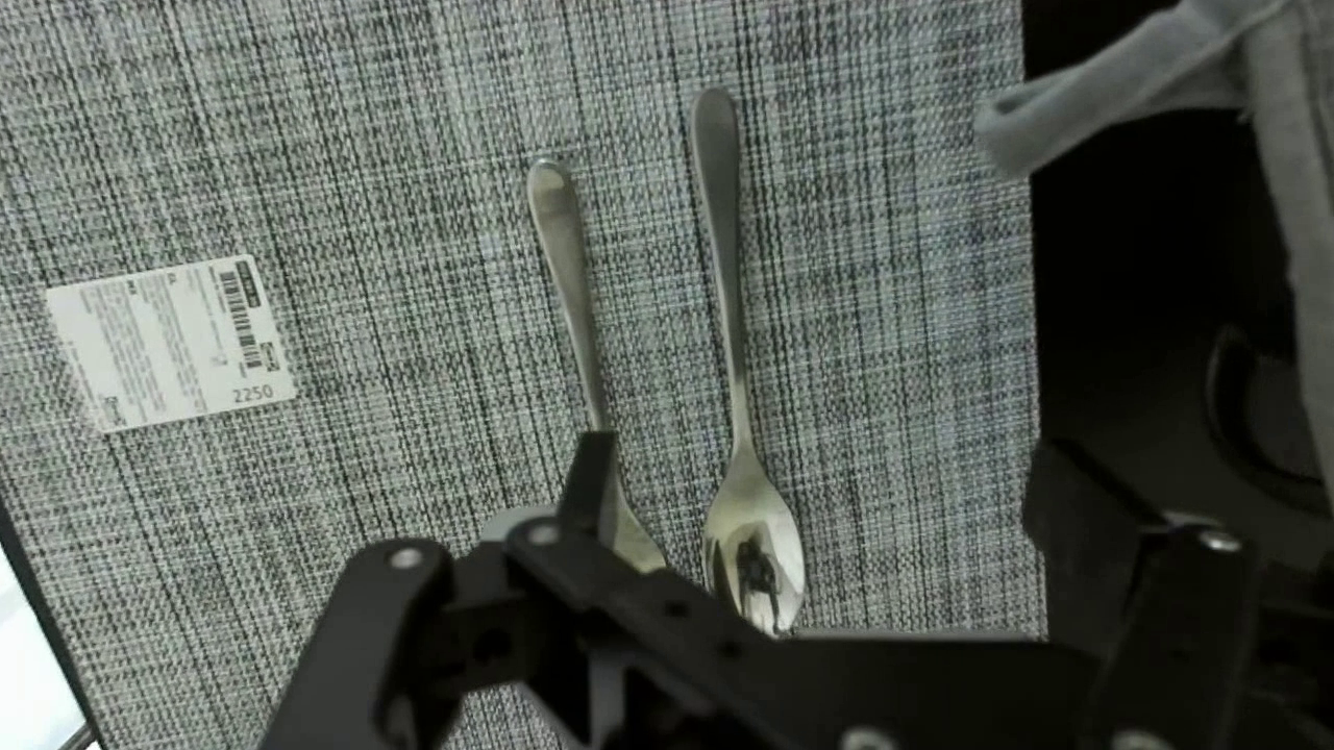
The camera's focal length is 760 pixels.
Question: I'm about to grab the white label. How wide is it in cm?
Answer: Roughly 6.1cm.

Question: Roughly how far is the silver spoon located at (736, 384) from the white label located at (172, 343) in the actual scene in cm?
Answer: Somewhere around 16.8cm.

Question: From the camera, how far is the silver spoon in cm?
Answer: About 23.8cm.

